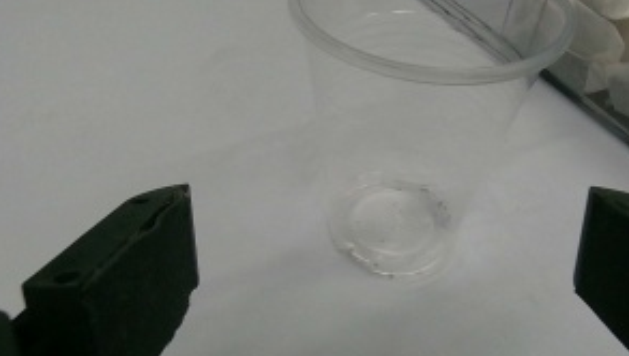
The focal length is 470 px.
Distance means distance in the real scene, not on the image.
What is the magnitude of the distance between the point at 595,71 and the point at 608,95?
13 millimetres

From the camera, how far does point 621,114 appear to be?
213mm

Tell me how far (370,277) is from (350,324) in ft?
0.065

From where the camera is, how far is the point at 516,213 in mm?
188

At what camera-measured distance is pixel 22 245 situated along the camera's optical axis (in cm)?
18.1

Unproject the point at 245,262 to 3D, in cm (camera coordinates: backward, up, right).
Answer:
(-17.4, -3.1, -2.5)

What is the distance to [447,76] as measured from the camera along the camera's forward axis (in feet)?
0.297

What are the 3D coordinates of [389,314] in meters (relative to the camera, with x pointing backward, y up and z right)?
(-0.159, -0.047, 0.026)

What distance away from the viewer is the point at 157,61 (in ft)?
0.861

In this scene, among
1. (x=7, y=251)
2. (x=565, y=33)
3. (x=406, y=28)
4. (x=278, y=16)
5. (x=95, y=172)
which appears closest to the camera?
(x=565, y=33)

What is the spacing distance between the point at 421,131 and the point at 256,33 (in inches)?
7.85

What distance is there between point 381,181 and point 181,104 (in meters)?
0.144

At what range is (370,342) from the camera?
0.501ft

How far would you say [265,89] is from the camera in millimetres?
244

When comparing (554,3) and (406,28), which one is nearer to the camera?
(554,3)

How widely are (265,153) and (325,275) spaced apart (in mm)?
69

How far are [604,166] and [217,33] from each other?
220 mm

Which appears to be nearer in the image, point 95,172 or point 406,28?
point 406,28

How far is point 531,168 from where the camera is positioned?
20.4 cm

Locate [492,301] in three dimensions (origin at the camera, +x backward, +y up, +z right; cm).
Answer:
(-16.1, -4.4, 6.3)

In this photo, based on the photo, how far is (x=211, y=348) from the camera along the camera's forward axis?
6.00 inches

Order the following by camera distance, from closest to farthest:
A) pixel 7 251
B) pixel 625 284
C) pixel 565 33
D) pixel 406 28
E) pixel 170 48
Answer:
pixel 625 284, pixel 565 33, pixel 406 28, pixel 7 251, pixel 170 48

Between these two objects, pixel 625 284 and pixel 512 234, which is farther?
pixel 512 234
